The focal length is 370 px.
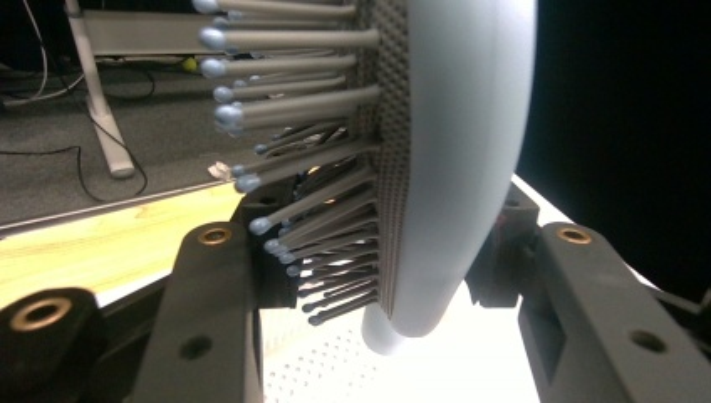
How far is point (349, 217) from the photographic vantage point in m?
0.079

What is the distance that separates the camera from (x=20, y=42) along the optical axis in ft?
3.746

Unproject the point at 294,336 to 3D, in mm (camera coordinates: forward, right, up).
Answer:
(286, -49, -106)

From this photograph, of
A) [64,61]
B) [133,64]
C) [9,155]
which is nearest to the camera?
[9,155]

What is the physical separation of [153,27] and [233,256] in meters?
1.543

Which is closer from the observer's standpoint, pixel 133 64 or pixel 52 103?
pixel 52 103

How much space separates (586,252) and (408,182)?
0.043 m

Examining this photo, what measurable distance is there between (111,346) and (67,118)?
65.22 inches

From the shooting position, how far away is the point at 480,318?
350 mm

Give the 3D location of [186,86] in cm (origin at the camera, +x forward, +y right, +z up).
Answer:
(166.2, -77.5, 52.9)

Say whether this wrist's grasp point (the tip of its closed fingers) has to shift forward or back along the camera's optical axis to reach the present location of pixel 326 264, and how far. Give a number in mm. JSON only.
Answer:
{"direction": "back", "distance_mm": 20}

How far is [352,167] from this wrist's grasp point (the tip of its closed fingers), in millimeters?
37

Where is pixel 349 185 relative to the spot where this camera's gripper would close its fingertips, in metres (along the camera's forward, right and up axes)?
(-0.037, -0.006, -0.001)

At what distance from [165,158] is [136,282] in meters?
1.163

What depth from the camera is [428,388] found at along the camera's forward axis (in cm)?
28.9

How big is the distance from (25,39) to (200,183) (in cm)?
68.1

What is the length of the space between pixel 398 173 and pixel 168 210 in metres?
0.368

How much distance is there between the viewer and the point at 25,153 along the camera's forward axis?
117.1 cm

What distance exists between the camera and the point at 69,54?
1.243 meters

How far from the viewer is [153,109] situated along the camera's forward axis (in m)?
1.487

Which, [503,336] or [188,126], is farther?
[188,126]

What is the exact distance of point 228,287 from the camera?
0.064 m

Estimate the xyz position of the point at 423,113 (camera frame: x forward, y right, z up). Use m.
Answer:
(0.051, 0.010, 0.012)

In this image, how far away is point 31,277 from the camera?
0.952 feet

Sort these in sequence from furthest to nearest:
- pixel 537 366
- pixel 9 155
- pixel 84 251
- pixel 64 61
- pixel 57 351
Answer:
pixel 64 61 → pixel 9 155 → pixel 84 251 → pixel 537 366 → pixel 57 351

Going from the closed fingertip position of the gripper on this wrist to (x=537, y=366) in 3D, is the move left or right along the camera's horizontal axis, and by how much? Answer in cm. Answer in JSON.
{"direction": "right", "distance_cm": 3.2}

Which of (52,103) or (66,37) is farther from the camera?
(52,103)
